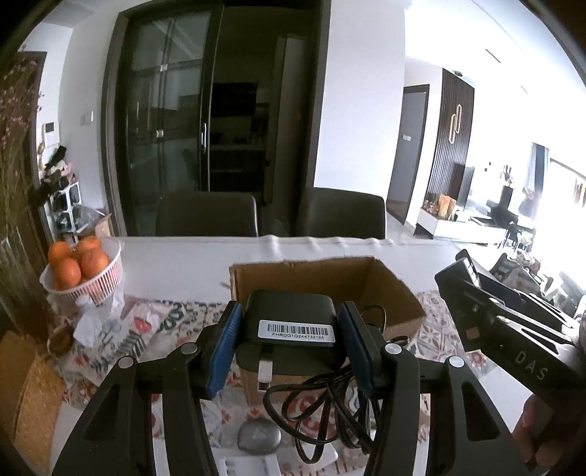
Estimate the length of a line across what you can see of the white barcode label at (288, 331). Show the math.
Real size: about 3.6 cm
Edges: (258, 329), (334, 335)
Size in the image = sqrt((334 - 258)^2 + (335 - 329)^2) = 76 px
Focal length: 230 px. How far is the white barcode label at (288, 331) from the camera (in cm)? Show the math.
Depth = focal length * real size / size in the image = 230 * 3.6 / 76 = 10.9 cm
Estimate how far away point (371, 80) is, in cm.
114.1
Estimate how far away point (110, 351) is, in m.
0.23
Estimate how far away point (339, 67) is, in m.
1.08
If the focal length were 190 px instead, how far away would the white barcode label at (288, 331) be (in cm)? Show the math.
Depth = focal length * real size / size in the image = 190 * 3.6 / 76 = 9.0 cm
